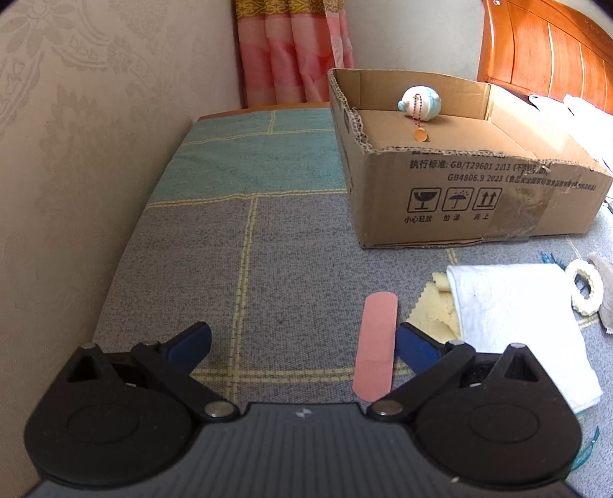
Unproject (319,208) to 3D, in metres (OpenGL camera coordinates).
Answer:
(0.013, 0.038, -0.225)

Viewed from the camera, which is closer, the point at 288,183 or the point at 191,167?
the point at 288,183

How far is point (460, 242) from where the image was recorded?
0.186 meters

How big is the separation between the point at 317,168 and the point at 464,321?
0.190m

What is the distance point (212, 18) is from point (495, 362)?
0.661 metres

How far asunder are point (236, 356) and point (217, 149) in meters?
0.245

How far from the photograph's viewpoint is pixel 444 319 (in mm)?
151

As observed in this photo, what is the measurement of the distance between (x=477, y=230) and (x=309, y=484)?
0.643 ft

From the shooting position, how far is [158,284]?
0.606 ft

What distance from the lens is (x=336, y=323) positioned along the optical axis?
0.522 feet

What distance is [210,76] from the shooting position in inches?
17.71

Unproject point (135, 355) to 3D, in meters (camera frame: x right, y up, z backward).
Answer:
(-0.052, -0.031, -0.075)

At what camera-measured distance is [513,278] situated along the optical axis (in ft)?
0.454

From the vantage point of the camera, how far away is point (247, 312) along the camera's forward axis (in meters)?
0.167

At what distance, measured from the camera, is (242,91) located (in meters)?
0.695

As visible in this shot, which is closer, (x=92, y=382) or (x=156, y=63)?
(x=92, y=382)

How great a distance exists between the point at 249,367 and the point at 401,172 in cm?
13.3

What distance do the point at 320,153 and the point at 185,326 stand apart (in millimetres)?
211

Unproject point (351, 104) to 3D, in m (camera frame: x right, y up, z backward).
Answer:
(0.063, 0.198, -0.331)

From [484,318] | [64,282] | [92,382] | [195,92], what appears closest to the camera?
[92,382]

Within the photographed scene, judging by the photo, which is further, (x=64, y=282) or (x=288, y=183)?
(x=288, y=183)

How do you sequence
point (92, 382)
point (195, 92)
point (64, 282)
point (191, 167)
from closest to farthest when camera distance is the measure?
point (92, 382) < point (64, 282) < point (191, 167) < point (195, 92)

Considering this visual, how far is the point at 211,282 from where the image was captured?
0.602 ft
